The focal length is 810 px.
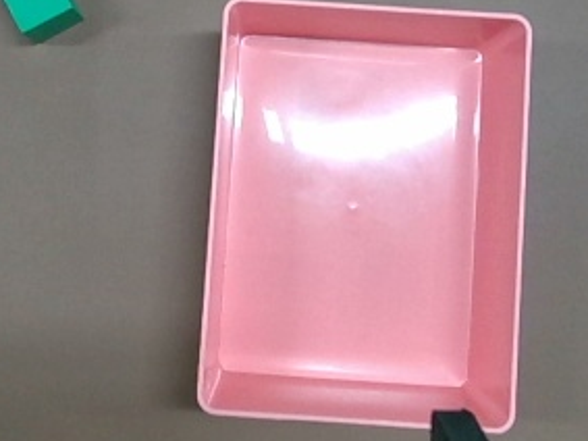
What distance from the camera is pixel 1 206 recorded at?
70.8 cm

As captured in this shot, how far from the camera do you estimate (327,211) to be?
0.723 meters

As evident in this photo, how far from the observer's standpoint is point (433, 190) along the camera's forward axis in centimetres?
72.6

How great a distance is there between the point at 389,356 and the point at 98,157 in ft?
1.025

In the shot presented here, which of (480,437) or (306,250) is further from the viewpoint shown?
(306,250)

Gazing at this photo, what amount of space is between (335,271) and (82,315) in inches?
8.96

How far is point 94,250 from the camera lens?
0.714m

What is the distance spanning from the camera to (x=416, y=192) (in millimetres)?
725

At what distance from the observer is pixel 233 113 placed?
71.4 centimetres

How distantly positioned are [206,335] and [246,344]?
0.092m

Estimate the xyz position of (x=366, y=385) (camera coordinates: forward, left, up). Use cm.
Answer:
(71.6, -6.1, -14.1)

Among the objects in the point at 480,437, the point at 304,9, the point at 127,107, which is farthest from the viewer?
the point at 127,107

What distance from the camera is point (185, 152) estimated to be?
0.715 meters

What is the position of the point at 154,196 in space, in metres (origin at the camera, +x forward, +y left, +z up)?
(0.715, 0.125, 0.022)

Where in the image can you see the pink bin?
[217,213]

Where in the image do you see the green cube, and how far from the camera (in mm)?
(36, 1), 655 mm

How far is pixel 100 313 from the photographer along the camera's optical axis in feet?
2.349

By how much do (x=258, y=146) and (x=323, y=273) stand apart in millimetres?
126
